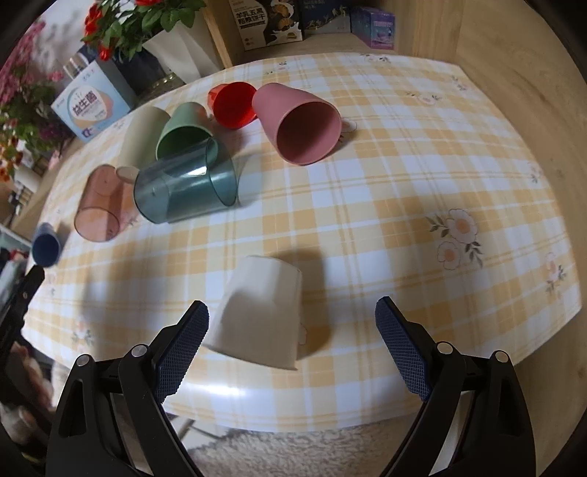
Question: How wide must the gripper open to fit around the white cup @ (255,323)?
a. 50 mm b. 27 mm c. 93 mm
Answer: a.

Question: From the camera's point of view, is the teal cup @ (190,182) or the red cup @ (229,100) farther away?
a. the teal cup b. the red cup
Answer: b.

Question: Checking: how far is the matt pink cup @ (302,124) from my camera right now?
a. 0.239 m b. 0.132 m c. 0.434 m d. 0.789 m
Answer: a.

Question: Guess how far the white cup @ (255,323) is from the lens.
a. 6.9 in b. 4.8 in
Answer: b.

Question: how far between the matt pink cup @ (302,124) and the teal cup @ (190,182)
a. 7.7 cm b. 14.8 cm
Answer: b.

